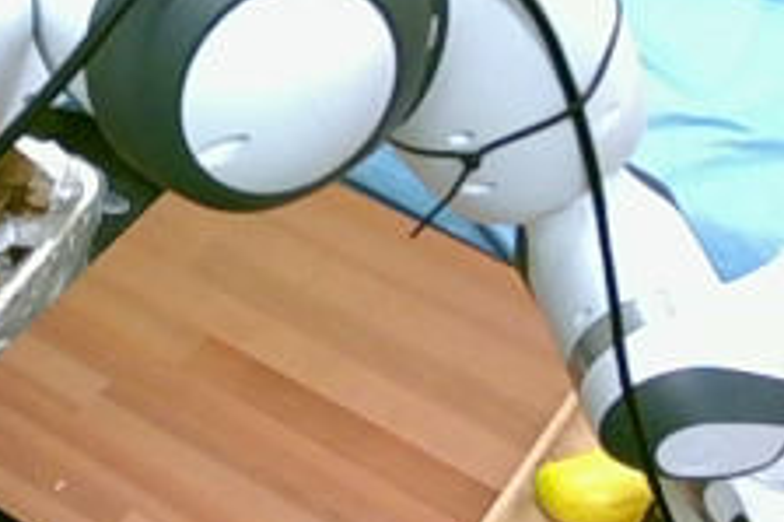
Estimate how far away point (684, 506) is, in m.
0.903
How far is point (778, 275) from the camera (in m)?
0.734
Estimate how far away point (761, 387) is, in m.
0.716
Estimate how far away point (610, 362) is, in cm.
74.6
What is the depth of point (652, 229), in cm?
78.1
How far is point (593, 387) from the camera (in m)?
0.759
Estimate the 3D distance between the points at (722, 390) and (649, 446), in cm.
4.8
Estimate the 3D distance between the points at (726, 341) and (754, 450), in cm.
6.2
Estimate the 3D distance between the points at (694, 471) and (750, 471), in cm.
3.3
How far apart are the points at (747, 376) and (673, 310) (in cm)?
5.0
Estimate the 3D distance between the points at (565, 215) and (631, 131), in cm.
4.2
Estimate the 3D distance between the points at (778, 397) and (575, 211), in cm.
23.1
